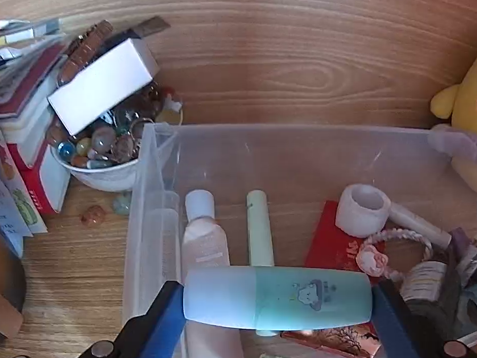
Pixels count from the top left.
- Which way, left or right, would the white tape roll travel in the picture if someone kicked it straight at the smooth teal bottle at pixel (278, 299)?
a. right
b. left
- b
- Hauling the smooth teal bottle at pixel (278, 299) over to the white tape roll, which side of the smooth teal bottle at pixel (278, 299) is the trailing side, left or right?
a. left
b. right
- a
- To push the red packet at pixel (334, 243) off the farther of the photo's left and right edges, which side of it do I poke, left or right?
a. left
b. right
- b
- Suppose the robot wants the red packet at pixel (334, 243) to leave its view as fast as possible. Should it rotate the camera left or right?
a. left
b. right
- a
